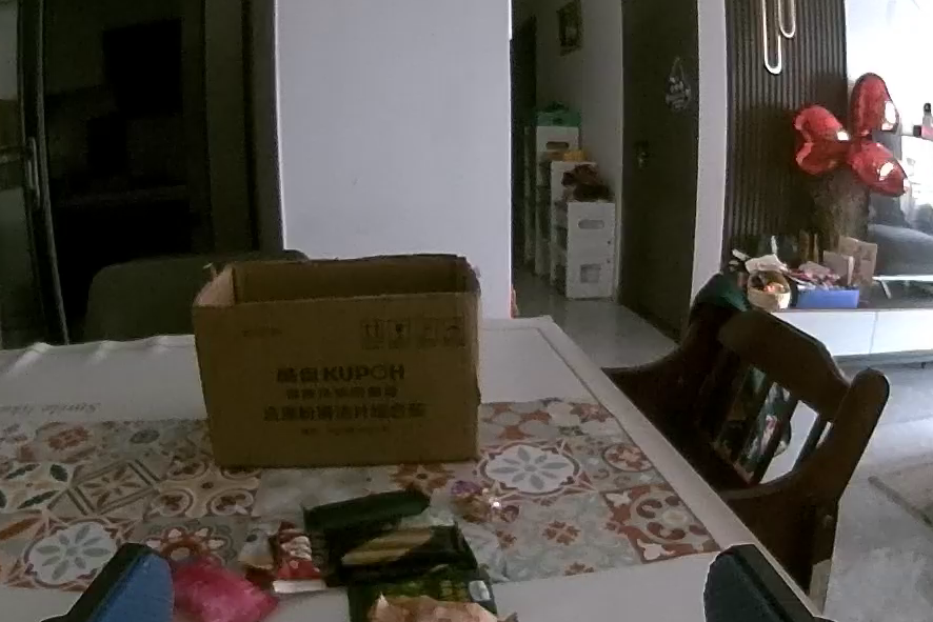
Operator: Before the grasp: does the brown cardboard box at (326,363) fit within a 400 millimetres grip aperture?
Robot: Yes
